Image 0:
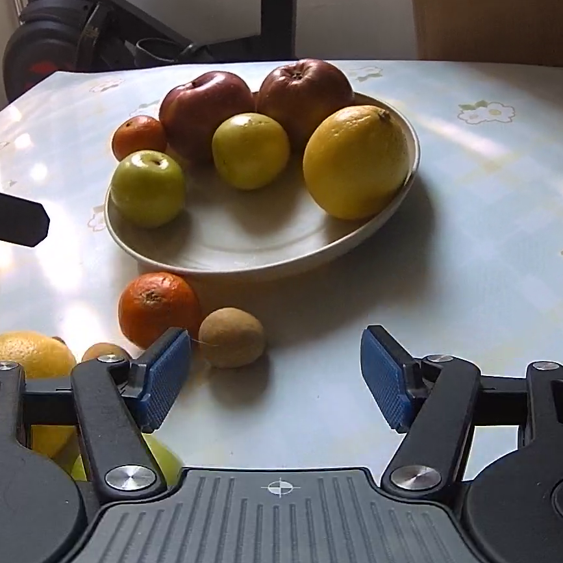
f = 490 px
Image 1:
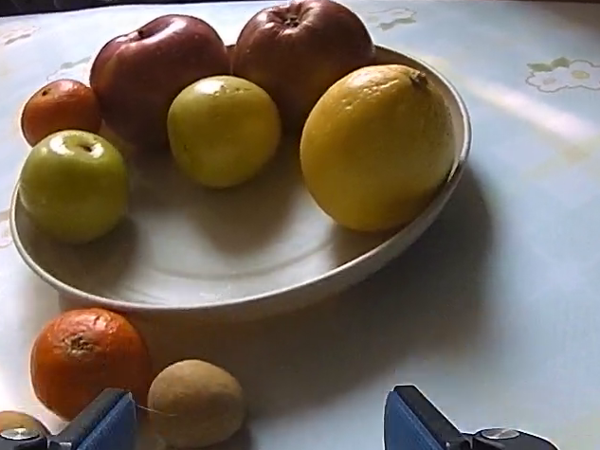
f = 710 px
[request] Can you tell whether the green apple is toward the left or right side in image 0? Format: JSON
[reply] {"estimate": "left"}
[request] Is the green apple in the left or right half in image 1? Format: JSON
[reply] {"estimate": "left"}
